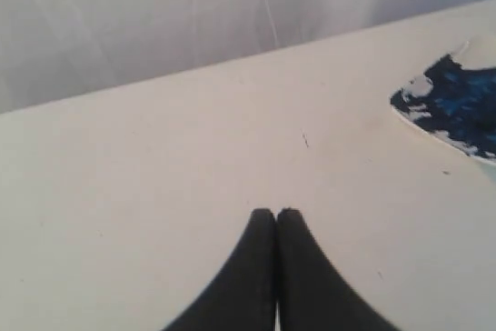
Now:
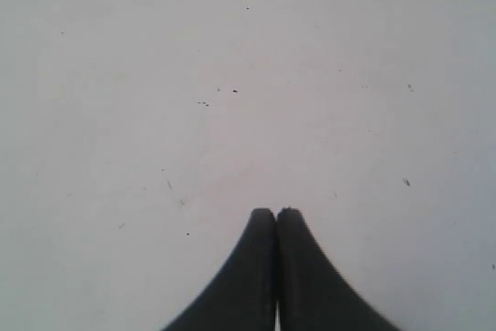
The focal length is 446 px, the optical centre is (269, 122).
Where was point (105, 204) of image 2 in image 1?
out of view
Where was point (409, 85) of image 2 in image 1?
[377, 270]
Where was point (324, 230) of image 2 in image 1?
out of view
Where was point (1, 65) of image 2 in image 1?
[52, 268]
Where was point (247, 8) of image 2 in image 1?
[247, 202]
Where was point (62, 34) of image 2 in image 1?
[100, 234]
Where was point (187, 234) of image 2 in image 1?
out of view
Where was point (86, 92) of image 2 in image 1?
[124, 290]
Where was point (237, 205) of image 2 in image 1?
out of view
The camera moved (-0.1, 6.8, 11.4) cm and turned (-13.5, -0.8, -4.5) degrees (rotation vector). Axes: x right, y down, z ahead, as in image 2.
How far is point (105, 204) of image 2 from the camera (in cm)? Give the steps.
In image 1: out of view, so can't triangulate
Depth ≈ 27.3 cm
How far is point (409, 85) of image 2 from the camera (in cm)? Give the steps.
In image 1: (377, 270)
Lens distortion: small
With the camera's turn undone = (377, 270) rotated by (13.5, 0.8, 4.5) degrees = (371, 168)
Shift in y = 168 - 85 = 83 px
Pixels from centre = 168 - 122 = 46 px
Depth = (focal length · move down - pixels from centre · move ahead) / shift = (446 · 6.8 - 46 · 11.4) / 83 = (3032.8 - 524.4) / 83 = 2508.4 / 83 = 30.2 cm
